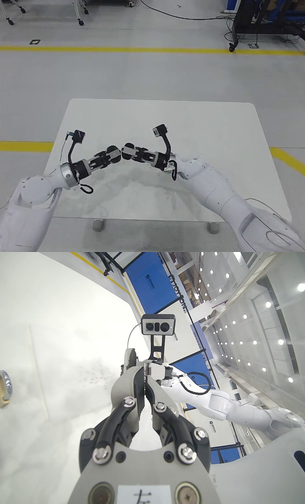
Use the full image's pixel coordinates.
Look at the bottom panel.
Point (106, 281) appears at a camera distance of 1.991 m.
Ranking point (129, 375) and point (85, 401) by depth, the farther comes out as point (85, 401).
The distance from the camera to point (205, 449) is 0.068 m.
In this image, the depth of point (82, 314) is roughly 0.343 m.
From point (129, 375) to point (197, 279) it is 7.174 m.
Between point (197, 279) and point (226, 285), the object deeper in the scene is point (197, 279).
